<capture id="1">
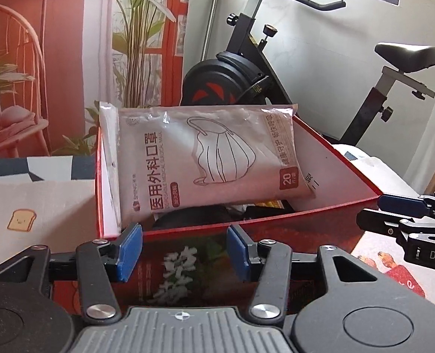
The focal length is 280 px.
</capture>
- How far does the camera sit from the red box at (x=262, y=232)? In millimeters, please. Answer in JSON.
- {"result_mm": 228}
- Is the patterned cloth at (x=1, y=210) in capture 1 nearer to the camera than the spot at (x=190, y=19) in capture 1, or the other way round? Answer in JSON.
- {"result": "patterned cloth at (x=1, y=210) in capture 1"}
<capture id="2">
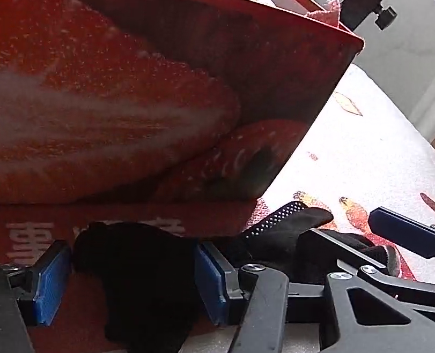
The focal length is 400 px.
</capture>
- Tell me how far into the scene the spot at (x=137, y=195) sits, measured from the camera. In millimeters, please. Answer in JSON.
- {"result_mm": 221}
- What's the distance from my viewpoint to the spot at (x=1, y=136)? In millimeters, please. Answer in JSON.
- {"result_mm": 151}
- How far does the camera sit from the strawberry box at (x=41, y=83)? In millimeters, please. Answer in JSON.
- {"result_mm": 141}
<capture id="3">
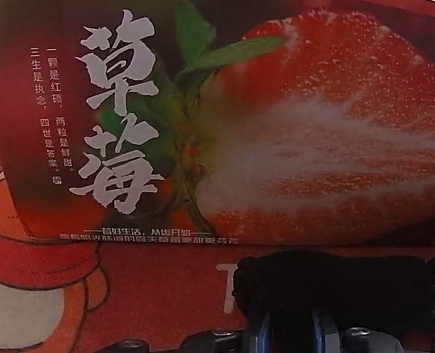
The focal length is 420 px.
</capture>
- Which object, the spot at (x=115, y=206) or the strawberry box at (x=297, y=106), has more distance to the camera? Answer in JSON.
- {"result": "spot at (x=115, y=206)"}
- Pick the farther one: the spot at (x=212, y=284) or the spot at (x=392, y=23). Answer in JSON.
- {"result": "spot at (x=212, y=284)"}
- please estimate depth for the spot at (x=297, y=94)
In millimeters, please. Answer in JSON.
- {"result_mm": 150}
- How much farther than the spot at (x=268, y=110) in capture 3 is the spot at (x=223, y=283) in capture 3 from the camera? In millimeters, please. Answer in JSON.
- {"result_mm": 33}
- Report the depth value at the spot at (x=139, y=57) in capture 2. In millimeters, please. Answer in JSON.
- {"result_mm": 151}
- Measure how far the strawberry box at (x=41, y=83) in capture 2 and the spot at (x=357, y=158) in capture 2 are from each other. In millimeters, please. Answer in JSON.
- {"result_mm": 332}
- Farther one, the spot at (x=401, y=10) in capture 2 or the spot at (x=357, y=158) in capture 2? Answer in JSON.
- {"result": "spot at (x=401, y=10) in capture 2"}
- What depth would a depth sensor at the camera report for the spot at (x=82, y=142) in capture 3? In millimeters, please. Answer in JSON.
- {"result_mm": 163}
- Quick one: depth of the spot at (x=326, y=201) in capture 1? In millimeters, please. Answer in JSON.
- {"result_mm": 365}
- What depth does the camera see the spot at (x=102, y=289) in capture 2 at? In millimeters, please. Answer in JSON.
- {"result_mm": 179}
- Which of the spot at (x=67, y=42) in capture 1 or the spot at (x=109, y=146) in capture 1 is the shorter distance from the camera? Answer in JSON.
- {"result": "spot at (x=109, y=146) in capture 1"}
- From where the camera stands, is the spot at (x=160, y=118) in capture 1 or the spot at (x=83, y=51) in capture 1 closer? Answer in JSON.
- {"result": "spot at (x=160, y=118) in capture 1"}
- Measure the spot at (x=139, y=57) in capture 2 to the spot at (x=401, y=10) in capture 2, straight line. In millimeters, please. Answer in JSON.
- {"result_mm": 1076}
